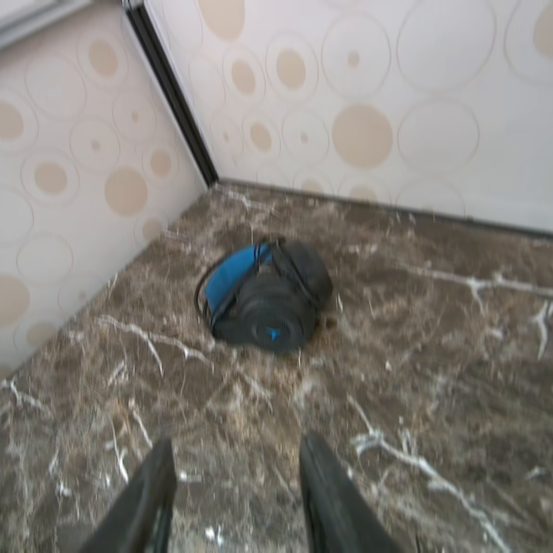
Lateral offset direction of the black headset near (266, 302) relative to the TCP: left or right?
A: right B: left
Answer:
A
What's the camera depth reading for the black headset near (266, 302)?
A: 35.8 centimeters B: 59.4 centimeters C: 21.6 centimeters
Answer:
A
